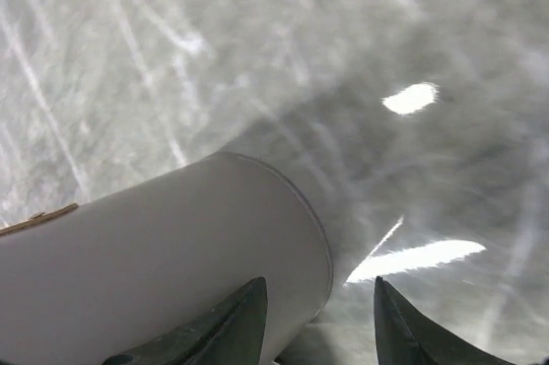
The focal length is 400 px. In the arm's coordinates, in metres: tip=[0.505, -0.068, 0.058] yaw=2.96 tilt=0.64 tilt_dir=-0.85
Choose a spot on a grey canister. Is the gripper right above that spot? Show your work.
Grey canister: pixel (173, 272)
Going straight down, the gripper lands at: (368, 242)
Gap right in the image ≈ -0.034 m
Gap up in the image ≈ 0.015 m (measured parallel to the ground, though from here the point appears below the landing spot)
Image right, in the arm's axes = (cos(yaw), sin(yaw)) = (cos(2.96), sin(2.96)) = (-0.984, 0.181)
Image up, in the arm's axes = (-sin(yaw), cos(yaw)) = (-0.181, -0.984)
Move = gap right × image right + gap up × image up = -0.034 × (-0.984, 0.181) + 0.015 × (-0.181, -0.984) = (0.031, -0.021) m
Target = tip + move = (0.505, -0.068) + (0.031, -0.021) = (0.536, -0.089) m
Distance to move = √(0.031² + (-0.021)²) = 0.037 m
Lined up (within 0.02 m)? 0.037 ≥ 0.02, so no
